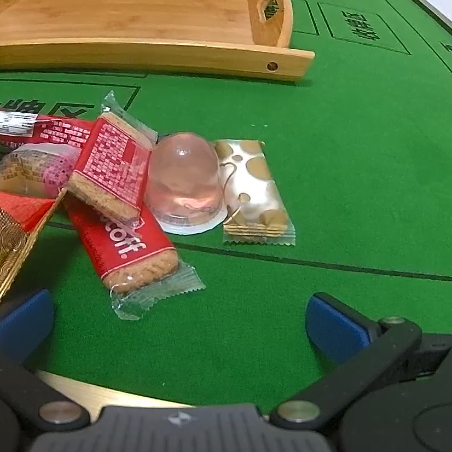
Where in the image can you see a red biscuit pack? It may not be in the frame, in which case answer "unknown".
(x=126, y=248)
Find the jelly cup. Give the pixel, then the depth in inches. It may not be in the frame, in which case answer "unknown".
(x=184, y=182), 7.3 inches
Point to the gold-spotted packet. It may not be in the frame, in which case answer "unknown".
(x=252, y=187)
